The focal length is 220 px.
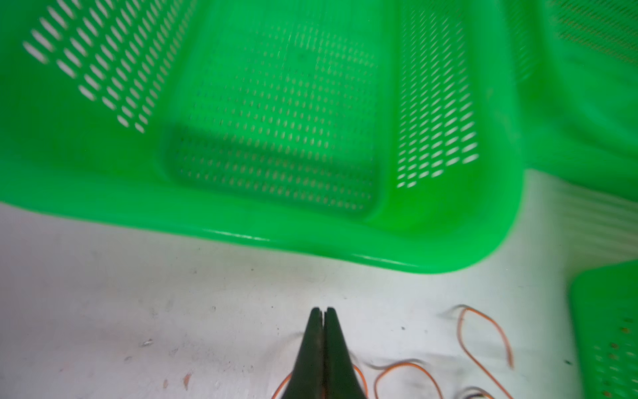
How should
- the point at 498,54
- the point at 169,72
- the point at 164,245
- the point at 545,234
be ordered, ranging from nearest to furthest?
the point at 498,54 → the point at 164,245 → the point at 169,72 → the point at 545,234

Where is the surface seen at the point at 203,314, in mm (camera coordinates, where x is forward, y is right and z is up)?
(156, -83, -78)

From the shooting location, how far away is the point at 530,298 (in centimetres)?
20.3

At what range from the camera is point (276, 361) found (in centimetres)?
15.6

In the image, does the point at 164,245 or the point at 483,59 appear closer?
the point at 483,59

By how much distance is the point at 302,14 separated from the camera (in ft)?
0.81

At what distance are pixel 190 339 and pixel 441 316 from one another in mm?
192

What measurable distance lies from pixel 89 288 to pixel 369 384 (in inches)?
7.99

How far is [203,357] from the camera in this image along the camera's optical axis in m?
0.15

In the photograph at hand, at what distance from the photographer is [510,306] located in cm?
19.7

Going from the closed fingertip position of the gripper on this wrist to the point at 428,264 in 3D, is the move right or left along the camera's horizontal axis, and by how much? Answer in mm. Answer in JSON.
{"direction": "right", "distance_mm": 46}

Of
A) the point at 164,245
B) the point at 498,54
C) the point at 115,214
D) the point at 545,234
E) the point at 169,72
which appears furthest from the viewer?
the point at 545,234

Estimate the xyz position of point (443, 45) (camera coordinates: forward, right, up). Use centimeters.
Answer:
(18.1, 9.9, 11.4)

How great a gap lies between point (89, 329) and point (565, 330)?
0.37 m

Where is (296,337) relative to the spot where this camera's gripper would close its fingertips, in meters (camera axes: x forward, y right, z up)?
(0.068, -0.017, -0.046)

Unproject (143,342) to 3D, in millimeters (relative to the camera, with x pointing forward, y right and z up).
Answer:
(146, -117, -90)

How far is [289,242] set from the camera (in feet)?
0.28

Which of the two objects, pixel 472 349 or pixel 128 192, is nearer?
pixel 128 192

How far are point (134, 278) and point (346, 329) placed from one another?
0.16m

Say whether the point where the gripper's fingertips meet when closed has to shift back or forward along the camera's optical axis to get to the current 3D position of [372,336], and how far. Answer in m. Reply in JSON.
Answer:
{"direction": "forward", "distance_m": 0.077}

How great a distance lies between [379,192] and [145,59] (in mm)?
206

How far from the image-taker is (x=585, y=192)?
25.3 centimetres

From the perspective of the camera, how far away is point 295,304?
6.65 inches

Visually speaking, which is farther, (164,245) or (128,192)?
(164,245)

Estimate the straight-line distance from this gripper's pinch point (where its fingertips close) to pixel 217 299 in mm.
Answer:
101

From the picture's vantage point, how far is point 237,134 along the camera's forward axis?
0.635 feet

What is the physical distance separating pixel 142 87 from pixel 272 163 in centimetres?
10.5
